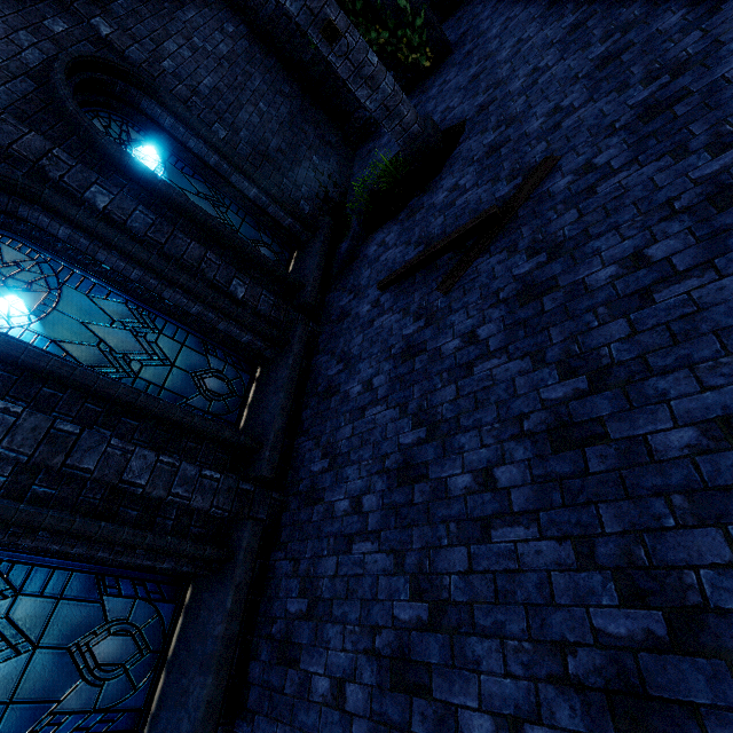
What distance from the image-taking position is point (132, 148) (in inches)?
224

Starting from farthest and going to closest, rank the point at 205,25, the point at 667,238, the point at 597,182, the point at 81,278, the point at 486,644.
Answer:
the point at 205,25
the point at 81,278
the point at 597,182
the point at 667,238
the point at 486,644

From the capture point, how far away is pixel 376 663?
9.47ft

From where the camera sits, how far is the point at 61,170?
4.32 m

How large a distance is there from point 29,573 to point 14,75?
559cm

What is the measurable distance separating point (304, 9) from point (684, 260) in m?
5.78

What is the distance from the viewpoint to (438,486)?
10.7 ft

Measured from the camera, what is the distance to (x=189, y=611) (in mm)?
3908

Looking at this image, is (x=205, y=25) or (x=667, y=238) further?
(x=205, y=25)

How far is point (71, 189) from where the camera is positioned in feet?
14.3

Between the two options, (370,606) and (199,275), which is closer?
(370,606)

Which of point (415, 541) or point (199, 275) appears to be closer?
point (415, 541)

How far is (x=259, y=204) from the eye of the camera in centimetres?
694

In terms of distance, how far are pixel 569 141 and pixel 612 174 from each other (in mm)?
995

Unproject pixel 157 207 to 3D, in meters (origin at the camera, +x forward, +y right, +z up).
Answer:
(5.16, -2.94, 2.23)

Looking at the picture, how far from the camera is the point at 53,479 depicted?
3.32m

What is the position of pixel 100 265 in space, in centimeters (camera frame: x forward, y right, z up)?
(459, -334, 127)

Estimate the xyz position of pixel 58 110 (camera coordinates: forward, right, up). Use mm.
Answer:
(4598, -3858, 3211)

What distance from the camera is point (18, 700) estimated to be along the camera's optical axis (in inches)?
117

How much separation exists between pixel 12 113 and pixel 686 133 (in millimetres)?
6982

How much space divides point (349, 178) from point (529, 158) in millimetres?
6246

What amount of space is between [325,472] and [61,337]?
3.36 metres

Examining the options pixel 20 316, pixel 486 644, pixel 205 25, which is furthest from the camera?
pixel 205 25
